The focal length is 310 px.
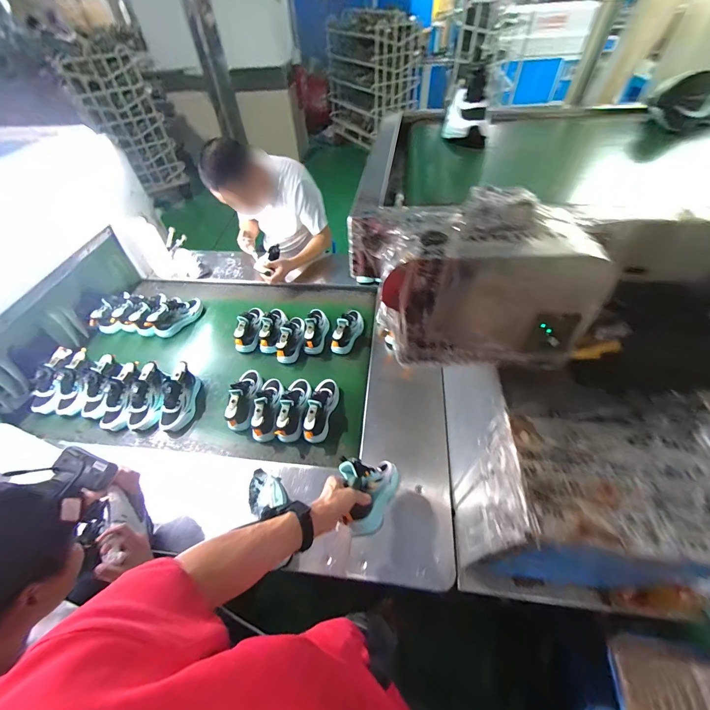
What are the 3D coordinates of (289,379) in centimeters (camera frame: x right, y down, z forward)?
(-23.6, 8.9, 111.8)

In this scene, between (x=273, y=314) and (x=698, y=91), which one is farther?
(x=273, y=314)

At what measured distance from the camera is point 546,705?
1.011m

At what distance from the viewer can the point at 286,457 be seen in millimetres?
901

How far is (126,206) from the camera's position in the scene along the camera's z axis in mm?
1316

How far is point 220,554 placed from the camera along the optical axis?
0.397 m

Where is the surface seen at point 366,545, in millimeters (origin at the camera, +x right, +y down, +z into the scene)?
(26, 449, 733)

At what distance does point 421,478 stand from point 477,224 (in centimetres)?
66.2

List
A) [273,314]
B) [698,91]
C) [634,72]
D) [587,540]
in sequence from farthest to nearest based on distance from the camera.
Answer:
[273,314]
[634,72]
[698,91]
[587,540]

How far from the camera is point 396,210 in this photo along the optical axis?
442 mm

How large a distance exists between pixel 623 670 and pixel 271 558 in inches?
37.00

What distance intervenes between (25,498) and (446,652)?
1525 millimetres

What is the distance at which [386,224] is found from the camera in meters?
0.427

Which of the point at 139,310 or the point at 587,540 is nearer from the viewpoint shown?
the point at 587,540

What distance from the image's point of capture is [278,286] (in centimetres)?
133.7

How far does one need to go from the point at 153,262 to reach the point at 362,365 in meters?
1.094

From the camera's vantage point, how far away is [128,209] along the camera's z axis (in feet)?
4.361

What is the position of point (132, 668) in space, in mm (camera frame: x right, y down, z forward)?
(-126, 177, 176)

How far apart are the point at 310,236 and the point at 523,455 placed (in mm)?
1330

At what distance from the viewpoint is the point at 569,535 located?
37.5cm

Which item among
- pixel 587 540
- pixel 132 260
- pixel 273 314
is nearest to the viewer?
pixel 587 540

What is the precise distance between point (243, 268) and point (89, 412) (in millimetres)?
819

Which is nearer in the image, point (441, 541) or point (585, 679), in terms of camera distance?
point (441, 541)
